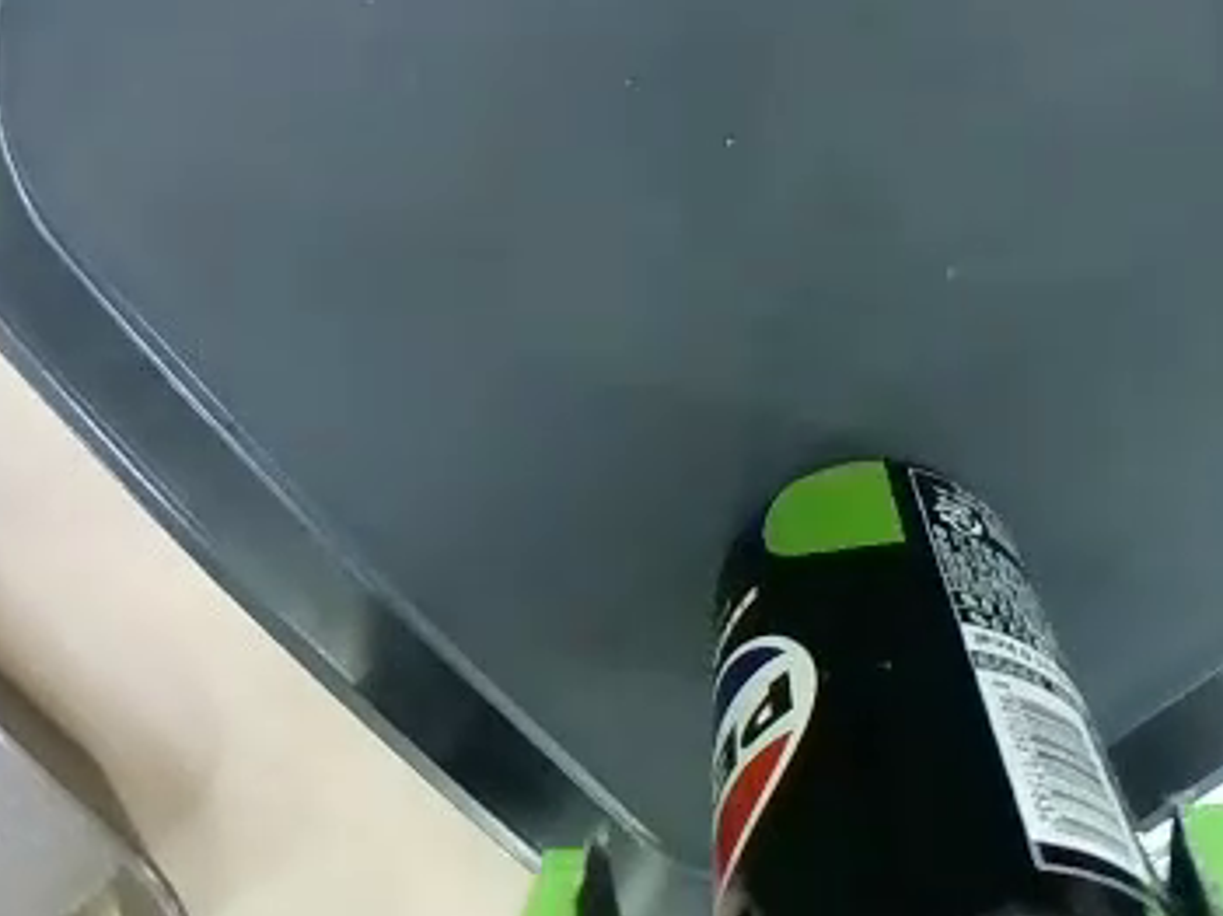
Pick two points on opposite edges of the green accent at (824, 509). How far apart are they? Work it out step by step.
Real span ≈ 2.1 cm
Endpoints: (767, 517), (896, 500)
Span in the image = √((896 - 767)² + (517 - 500)²) = 130 px
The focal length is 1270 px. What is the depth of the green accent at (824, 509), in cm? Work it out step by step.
Distance from the camera = focal length × real span / span in the image = 1270 × 2.1 / 130 = 20.5 cm
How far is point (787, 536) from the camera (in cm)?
19.1
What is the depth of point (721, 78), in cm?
18.1
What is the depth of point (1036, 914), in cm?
11.1
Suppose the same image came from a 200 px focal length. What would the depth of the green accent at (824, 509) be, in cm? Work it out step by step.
Distance from the camera = focal length × real span / span in the image = 200 × 2.1 / 130 = 3.2 cm
